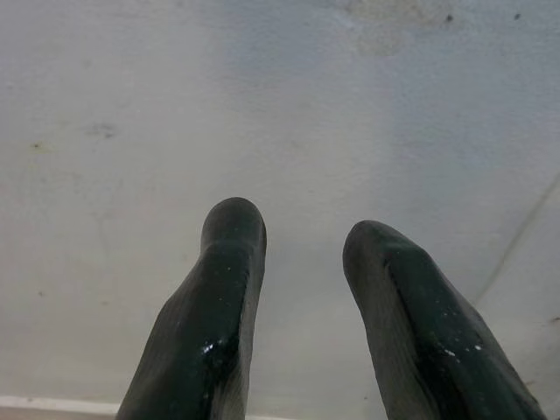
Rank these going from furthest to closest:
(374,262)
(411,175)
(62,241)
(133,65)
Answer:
(62,241), (411,175), (133,65), (374,262)

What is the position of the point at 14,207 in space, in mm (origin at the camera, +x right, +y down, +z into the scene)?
(-322, -3, 424)

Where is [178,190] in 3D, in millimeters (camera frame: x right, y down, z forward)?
(-120, -23, 405)

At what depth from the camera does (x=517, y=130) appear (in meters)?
0.356

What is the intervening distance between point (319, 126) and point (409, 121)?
8.9cm

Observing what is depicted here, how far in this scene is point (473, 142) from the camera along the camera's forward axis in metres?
0.363

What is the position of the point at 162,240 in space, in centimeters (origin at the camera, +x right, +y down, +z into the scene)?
(-15.2, 3.8, 44.7)

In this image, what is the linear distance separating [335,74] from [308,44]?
3.7 centimetres

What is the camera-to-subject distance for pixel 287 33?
0.311m

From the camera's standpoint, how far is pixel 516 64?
1.053ft

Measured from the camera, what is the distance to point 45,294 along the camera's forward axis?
50.7 cm

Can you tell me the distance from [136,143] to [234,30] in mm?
156

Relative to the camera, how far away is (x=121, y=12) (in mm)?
306

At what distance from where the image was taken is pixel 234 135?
36.4 centimetres

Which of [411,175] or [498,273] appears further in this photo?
[498,273]

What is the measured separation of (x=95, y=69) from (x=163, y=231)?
19.3cm

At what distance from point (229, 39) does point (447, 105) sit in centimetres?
21.4

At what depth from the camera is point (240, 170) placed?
38.6cm

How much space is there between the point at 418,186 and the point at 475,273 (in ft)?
0.565

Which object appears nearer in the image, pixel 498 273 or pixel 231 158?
pixel 231 158

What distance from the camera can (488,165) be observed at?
378 mm

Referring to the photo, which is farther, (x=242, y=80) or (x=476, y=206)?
(x=476, y=206)

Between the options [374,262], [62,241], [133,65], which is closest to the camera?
[374,262]
